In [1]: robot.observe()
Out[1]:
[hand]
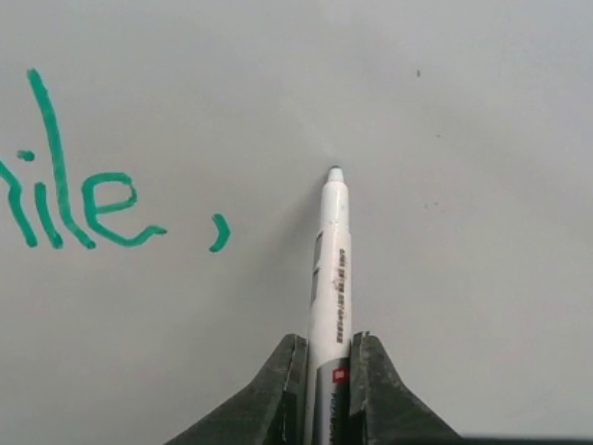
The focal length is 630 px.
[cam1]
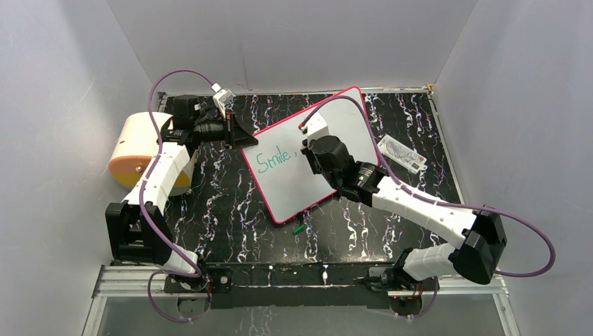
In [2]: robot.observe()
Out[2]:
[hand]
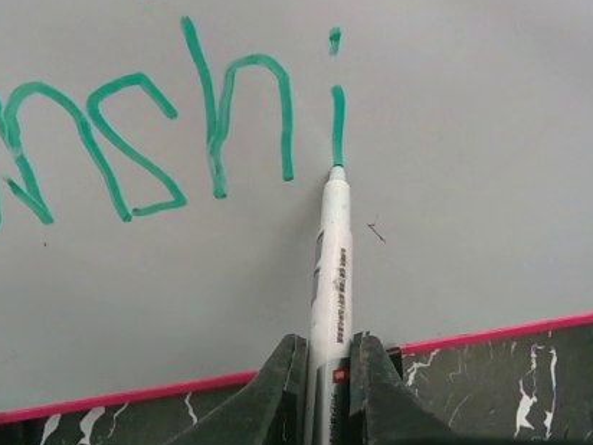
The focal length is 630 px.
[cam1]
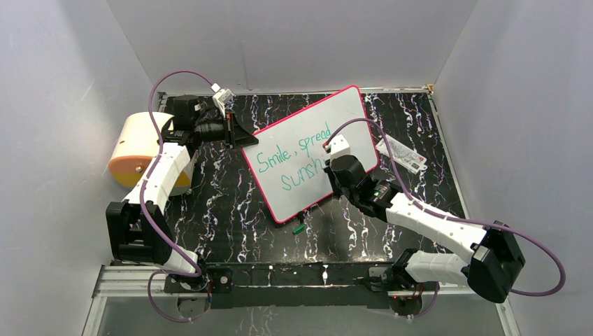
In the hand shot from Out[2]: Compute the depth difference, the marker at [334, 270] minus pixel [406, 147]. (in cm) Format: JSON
{"value_cm": -3.3}
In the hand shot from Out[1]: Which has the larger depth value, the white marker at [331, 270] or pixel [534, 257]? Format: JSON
{"value": "pixel [534, 257]"}
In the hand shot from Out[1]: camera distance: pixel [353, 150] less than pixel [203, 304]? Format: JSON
{"value": true}
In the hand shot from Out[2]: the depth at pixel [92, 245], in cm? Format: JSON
{"value_cm": 20.0}
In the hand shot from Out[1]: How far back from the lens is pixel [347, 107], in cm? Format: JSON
{"value_cm": 18.2}
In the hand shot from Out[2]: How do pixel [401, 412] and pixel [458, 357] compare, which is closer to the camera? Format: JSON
{"value": "pixel [401, 412]"}
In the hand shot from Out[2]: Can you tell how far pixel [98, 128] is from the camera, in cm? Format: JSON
{"value_cm": 17.5}
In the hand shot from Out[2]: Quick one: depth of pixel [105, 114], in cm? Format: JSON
{"value_cm": 17.2}
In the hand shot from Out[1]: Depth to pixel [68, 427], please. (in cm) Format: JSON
{"value_cm": 24.9}
